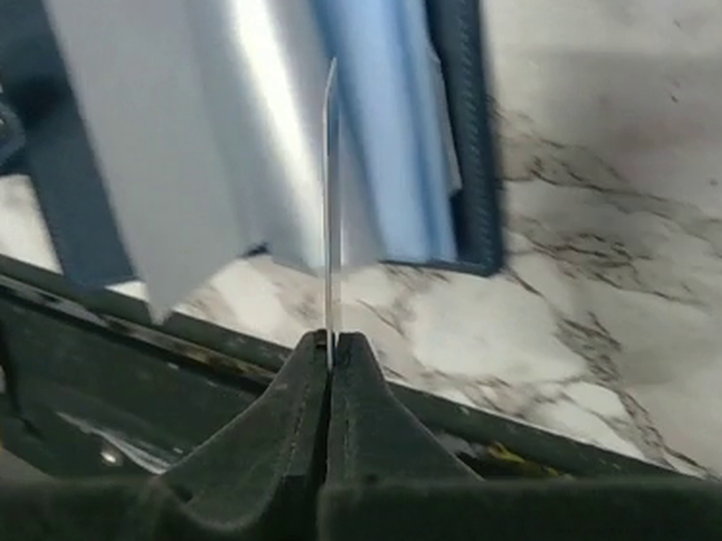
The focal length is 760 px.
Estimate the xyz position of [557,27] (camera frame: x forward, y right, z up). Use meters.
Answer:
(0.179, 0.047, 0.058)

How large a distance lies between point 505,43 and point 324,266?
0.283ft

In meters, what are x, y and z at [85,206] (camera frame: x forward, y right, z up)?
(0.241, -0.088, 0.020)

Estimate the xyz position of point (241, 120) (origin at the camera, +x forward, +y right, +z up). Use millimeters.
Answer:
(219, -35, 44)

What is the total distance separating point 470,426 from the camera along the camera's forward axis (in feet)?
0.828

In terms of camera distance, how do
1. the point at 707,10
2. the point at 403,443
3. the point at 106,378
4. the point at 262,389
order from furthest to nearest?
the point at 106,378 > the point at 262,389 > the point at 707,10 > the point at 403,443

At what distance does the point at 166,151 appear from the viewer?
0.701 feet

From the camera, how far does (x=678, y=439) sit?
20.9 cm

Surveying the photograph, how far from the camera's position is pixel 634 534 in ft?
0.105

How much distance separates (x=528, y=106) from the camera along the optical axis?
0.629ft

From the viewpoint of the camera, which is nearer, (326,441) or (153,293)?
(326,441)

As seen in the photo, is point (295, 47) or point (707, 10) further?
point (295, 47)

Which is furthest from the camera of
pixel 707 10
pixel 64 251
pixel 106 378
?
pixel 106 378

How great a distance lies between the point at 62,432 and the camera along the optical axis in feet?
1.438

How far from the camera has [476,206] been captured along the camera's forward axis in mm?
207

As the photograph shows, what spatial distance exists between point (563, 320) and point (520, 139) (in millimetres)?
54

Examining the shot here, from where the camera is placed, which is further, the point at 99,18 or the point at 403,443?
the point at 99,18

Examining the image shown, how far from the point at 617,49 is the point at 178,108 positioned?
11.9cm

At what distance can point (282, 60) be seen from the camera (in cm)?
20.1

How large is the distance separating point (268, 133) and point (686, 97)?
0.365 feet

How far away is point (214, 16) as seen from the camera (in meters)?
0.204

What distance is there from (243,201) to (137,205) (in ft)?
0.119
